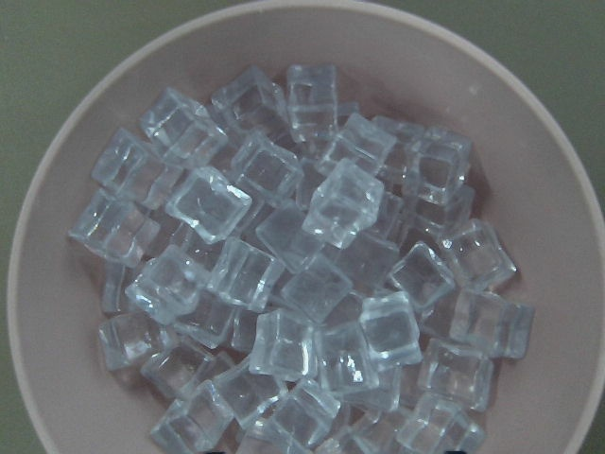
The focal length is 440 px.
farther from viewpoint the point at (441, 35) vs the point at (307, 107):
The point at (307, 107).
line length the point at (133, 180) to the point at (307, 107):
0.07 m.
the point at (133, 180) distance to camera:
0.16 m.
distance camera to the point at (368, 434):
0.18 m.
